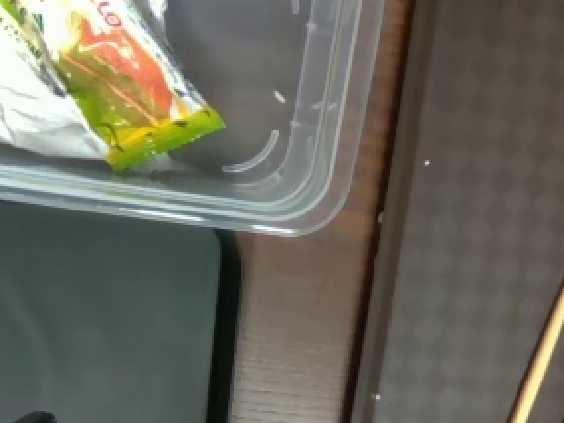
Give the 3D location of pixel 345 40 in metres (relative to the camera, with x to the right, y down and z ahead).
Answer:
(0.023, -0.060, 0.226)

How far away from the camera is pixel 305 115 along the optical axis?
30.3cm

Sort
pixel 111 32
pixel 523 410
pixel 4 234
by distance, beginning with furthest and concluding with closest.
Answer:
pixel 523 410 > pixel 4 234 > pixel 111 32

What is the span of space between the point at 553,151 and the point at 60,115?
23.3 centimetres

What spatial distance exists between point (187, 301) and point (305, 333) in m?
0.060

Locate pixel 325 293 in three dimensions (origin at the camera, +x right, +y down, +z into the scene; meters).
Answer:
(0.022, 0.040, 0.316)

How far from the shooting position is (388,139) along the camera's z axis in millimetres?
312

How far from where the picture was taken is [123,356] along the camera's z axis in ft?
1.010

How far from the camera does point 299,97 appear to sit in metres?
0.302

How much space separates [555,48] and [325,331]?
0.181 m

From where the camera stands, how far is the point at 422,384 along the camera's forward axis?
0.321m

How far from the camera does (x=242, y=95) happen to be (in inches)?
11.80

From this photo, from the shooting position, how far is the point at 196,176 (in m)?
0.301

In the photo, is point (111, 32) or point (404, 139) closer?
point (111, 32)

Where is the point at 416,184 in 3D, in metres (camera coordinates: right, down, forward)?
(0.066, -0.013, 0.312)

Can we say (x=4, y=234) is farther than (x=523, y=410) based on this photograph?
No

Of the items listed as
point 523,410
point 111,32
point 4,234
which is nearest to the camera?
point 111,32

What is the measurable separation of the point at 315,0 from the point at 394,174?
0.090 meters

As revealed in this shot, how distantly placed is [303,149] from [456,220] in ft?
0.276

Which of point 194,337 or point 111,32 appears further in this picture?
point 194,337

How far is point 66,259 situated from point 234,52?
122 millimetres

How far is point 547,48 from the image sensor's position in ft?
1.021

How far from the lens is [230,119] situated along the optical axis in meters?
0.300
